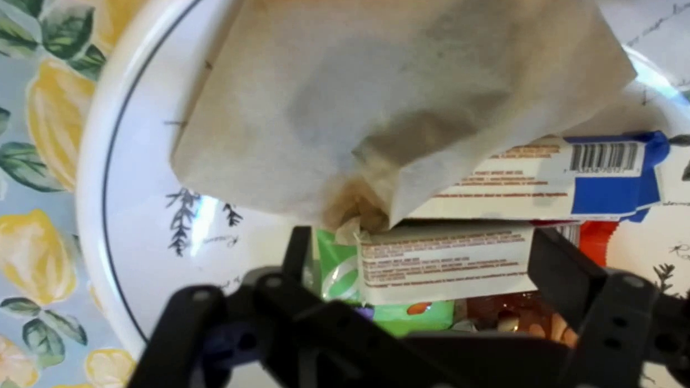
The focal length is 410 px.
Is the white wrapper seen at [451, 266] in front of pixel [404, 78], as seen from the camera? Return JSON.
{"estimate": false}

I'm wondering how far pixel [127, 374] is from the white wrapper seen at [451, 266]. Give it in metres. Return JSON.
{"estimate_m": 0.303}

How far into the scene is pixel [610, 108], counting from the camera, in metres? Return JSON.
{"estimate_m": 0.174}

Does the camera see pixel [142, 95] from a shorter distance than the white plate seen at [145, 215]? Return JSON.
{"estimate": true}

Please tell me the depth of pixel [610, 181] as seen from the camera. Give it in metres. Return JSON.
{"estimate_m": 0.176}

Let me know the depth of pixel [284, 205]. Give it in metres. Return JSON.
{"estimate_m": 0.185}

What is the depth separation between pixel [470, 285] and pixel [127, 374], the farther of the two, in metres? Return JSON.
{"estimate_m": 0.145}

